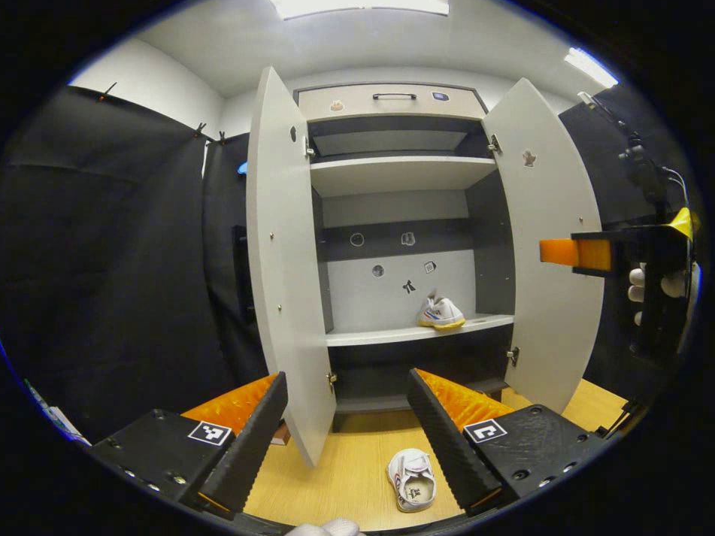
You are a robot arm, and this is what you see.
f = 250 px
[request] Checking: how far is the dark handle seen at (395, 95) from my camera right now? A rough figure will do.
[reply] 500 millimetres
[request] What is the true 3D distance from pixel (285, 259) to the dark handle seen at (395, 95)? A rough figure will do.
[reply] 598 millimetres
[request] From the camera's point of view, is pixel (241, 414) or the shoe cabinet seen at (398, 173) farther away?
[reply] The shoe cabinet seen at (398, 173)
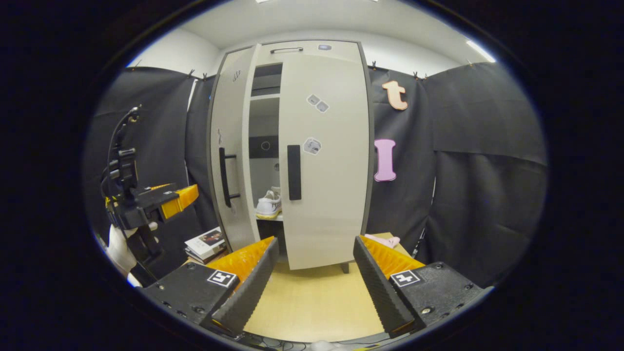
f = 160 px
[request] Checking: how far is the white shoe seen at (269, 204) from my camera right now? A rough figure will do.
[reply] 469 millimetres
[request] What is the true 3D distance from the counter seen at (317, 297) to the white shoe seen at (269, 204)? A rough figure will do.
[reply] 435 millimetres
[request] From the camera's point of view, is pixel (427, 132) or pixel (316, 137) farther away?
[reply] Pixel (427, 132)
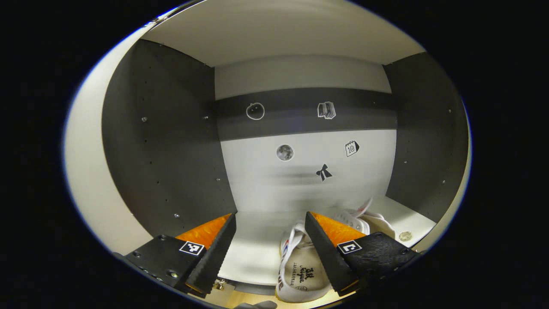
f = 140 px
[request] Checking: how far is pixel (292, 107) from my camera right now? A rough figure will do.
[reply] 288 millimetres
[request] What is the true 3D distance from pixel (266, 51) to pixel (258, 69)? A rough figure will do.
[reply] 62 millimetres
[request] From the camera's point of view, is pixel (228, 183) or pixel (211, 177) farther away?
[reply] Pixel (228, 183)
